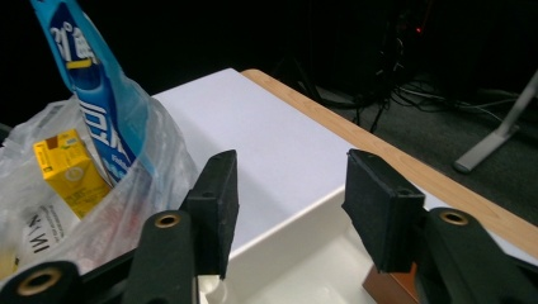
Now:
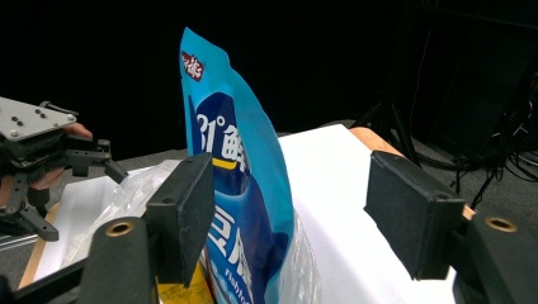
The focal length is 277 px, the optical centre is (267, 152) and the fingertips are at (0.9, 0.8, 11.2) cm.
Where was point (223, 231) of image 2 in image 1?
[101, 124]
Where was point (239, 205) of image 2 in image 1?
[103, 93]
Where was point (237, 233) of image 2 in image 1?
[110, 122]
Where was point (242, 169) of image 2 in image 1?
[95, 61]
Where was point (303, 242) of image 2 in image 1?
[168, 119]
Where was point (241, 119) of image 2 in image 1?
[81, 21]
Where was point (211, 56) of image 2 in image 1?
out of view
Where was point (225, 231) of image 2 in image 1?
[102, 124]
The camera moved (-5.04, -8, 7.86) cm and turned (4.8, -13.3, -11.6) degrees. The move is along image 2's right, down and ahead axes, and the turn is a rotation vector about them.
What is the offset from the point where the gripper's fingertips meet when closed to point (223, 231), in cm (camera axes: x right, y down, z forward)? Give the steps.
Same point in image 1: (101, 124)
Lens distortion: small
Without the rotation = (101, 124) rotated by (-4.8, 13.3, 11.6) degrees = (185, 126)
Shift in y = 126 − 231 = -105 px
Pixels from centre = 126 − 152 = -26 px
Depth = (focal length × move down − pixels from centre × move ahead) / shift = (277 × (-8) − (-26) × 7.86) / (-105) = (-2216 − (-204.36)) / (-105) = -2011.64 / (-105) = 19.2 cm
Right of the camera = (x − centre x) × depth / focal length = (223 − 267) × 19.2 / 277 = -3.0 cm
Down from the camera = (y − centre y) × depth / focal length = (231 − 152) × 19.2 / 277 = 5.5 cm
Offset = (right, down, depth) − fingertips = (-3.0, 5.5, 19.2) − (0.9, 0.8, 11.2) = (-3.9, 4.7, 8.0) cm
Between the fingers? no
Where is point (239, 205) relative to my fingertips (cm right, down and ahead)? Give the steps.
Same point in image 1: (103, 93)
Lens distortion: small
Without the rotation = (103, 93) rotated by (-4.8, 13.3, 11.6) degrees = (193, 99)
Shift in y = 99 − 205 = -106 px
Pixels from centre = 99 − 152 = -53 px
Depth = (focal length × move down − pixels from centre × move ahead) / shift = (277 × (-8) − (-53) × 7.86) / (-106) = (-2216 − (-416.58)) / (-106) = -1799.42 / (-106) = 17.0 cm
Right of the camera = (x − centre x) × depth / focal length = (239 − 267) × 17.0 / 277 = -1.7 cm
Down from the camera = (y − centre y) × depth / focal length = (205 − 152) × 17.0 / 277 = 3.3 cm
Offset = (right, down, depth) − fingertips = (-1.7, 3.3, 17.0) − (0.9, 0.8, 11.2) = (-2.6, 2.5, 5.8) cm
Between the fingers? no
